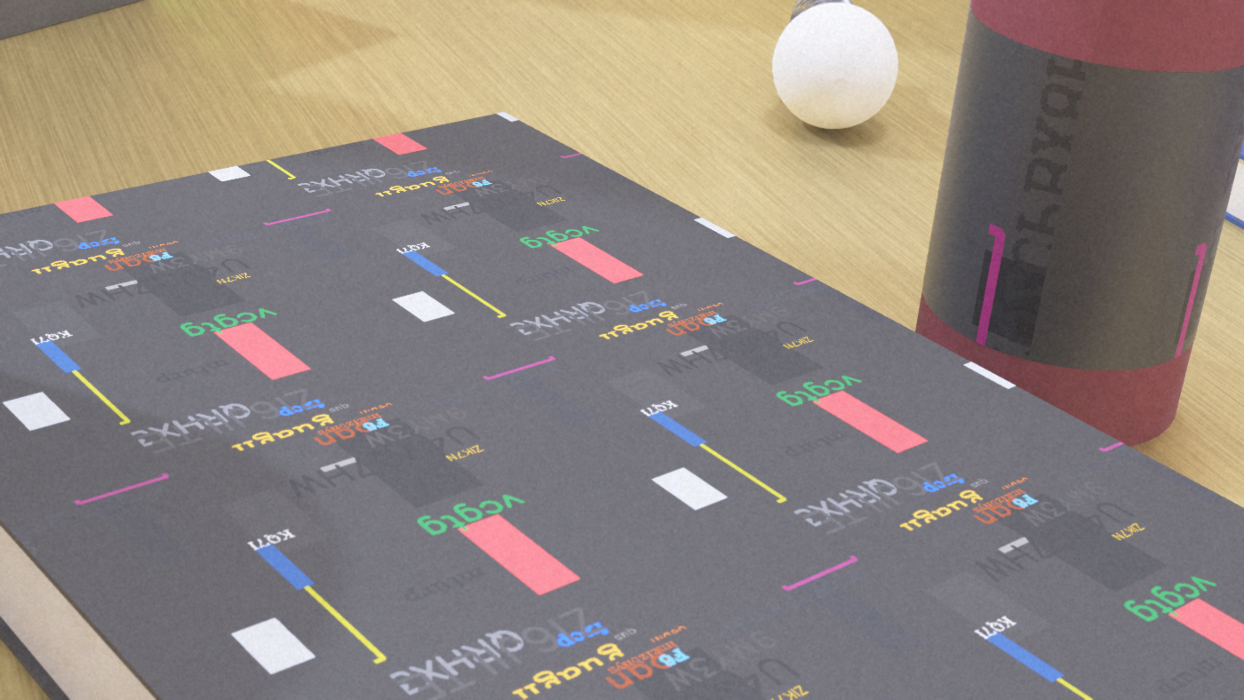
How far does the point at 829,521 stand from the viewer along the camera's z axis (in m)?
0.244

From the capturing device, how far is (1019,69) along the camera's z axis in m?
0.285

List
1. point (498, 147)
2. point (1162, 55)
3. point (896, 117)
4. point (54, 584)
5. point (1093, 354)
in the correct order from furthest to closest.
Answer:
point (896, 117), point (498, 147), point (1093, 354), point (1162, 55), point (54, 584)

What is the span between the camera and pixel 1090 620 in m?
0.228

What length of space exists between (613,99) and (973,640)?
238 mm

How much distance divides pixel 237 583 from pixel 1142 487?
123 mm

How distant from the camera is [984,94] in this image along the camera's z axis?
11.51 inches

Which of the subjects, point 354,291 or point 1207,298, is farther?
point 1207,298

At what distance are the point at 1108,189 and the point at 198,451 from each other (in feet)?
0.461

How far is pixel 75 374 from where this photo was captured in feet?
0.860

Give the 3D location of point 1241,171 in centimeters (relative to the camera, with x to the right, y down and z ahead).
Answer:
(13.1, -3.8, 39.7)

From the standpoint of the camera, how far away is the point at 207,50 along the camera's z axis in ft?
1.464

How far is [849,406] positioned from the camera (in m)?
0.272

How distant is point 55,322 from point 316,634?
0.087 meters

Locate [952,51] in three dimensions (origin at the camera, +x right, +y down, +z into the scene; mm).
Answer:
(87, -78, 491)

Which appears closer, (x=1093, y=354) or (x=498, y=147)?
(x=1093, y=354)

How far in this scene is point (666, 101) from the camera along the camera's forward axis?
440 mm
